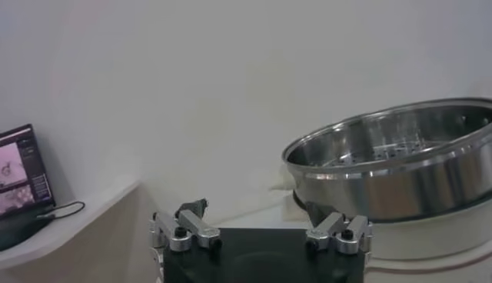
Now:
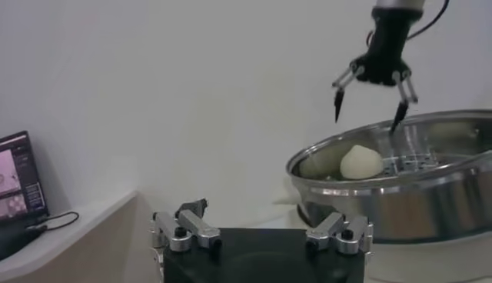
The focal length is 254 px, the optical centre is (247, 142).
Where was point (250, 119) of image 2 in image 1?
[248, 110]
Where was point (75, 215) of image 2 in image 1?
[81, 205]
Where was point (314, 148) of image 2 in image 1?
[309, 137]
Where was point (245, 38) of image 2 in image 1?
[243, 31]
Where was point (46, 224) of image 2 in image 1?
[54, 213]
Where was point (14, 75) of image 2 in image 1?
[17, 69]
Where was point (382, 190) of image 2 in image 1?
[371, 173]
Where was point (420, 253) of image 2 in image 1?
[406, 230]
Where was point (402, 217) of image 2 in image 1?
[389, 197]
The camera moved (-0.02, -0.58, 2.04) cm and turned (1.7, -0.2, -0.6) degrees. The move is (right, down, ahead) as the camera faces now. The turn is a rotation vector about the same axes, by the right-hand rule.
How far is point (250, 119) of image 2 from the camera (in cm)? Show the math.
Same point in image 1: (248, 110)
Lens distortion: small
With the camera's turn undone = (248, 110) rotated by (-1.7, 0.2, 0.6) degrees = (249, 118)
Parallax in x = 249 - 250 = -1 px, too small to triangulate
Depth by eye: about 68.6 cm
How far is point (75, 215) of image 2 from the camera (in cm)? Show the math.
Same point in image 1: (81, 205)
Lens distortion: small
With the camera's turn undone = (81, 205) rotated by (-1.7, 0.2, 0.6) degrees = (80, 211)
Parallax in x = 80 - 75 = 5 px, too small to triangulate
Depth by eye: about 60.5 cm
